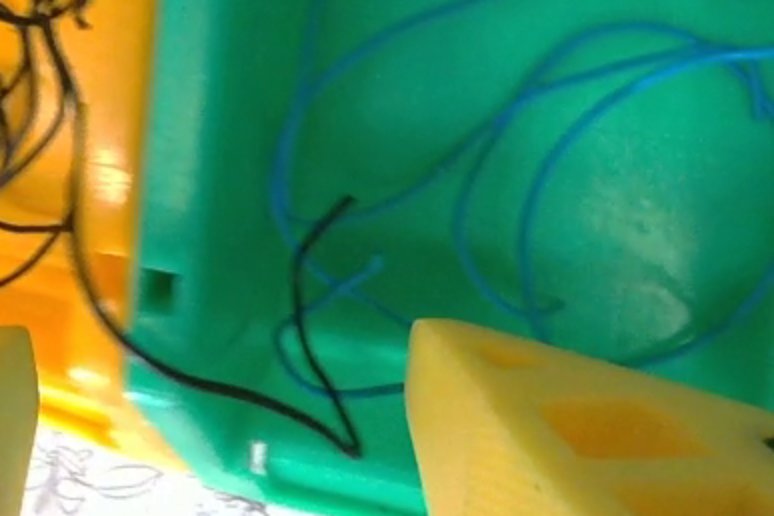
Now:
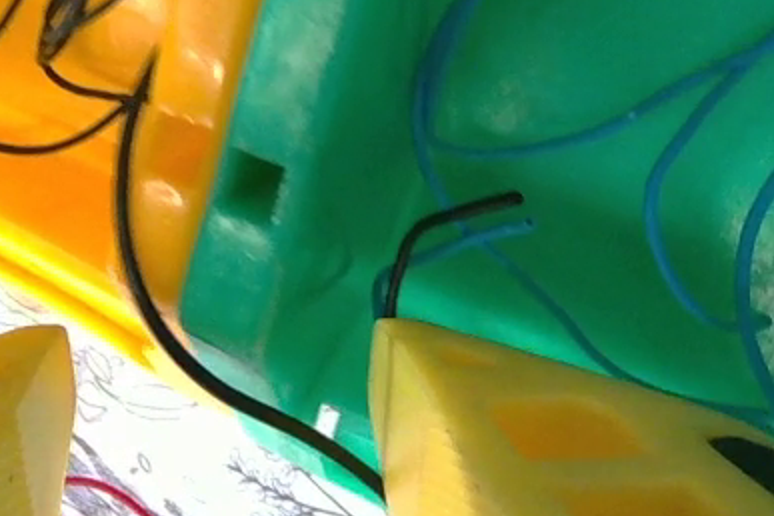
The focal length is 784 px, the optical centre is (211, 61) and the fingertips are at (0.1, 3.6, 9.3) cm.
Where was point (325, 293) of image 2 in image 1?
[230, 350]
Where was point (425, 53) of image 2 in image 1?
[271, 153]
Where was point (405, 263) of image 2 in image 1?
[299, 311]
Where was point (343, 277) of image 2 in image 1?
[243, 335]
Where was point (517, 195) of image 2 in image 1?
[364, 247]
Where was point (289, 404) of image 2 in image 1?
[226, 445]
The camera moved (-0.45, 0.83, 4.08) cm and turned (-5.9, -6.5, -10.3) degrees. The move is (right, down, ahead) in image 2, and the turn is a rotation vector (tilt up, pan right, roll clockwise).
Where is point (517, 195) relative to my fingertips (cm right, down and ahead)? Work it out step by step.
In image 1: (364, 247)
Lens distortion: small
Without the rotation = (364, 247) rotated by (5.9, 6.5, 10.3) degrees = (425, 200)
Parallax in x = 425 - 517 = -92 px
Pixels from centre = 425 - 211 = 214 px
Depth = (focal length × move right - pixels from centre × move ahead) / parallax = (784 × (-0.45) - 214 × 4.08) / (-92) = (-352.8 - 873.12) / (-92) = -1225.92 / (-92) = 13.3 cm
Right of the camera = (x - centre x) × depth / focal length = (517 - 211) × 13.3 / 784 = 5.2 cm
Down from the camera = (y - centre y) × depth / focal length = (195 - 61) × 13.3 / 784 = 2.3 cm
Offset = (right, down, depth) - fingertips = (5.2, 2.3, 13.3) - (0.1, 3.6, 9.3) = (5.1, -1.3, 4.0) cm
Is that point where the fingertips would close? no
